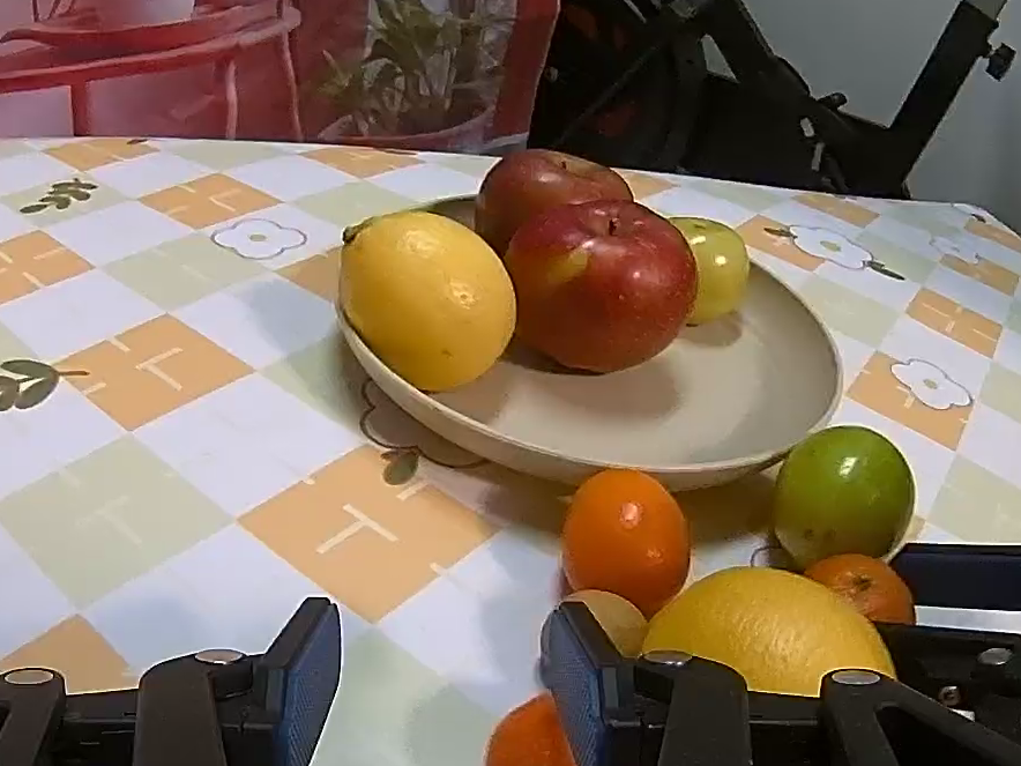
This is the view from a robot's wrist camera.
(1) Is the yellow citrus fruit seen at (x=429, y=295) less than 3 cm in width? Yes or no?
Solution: No
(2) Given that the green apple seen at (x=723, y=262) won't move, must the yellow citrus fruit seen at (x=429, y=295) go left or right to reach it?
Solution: right
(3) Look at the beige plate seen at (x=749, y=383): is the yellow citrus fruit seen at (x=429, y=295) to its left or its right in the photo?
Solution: left
